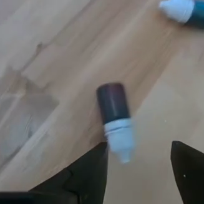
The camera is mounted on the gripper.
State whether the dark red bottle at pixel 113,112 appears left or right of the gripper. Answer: left
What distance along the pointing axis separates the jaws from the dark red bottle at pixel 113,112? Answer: about 2.2 cm
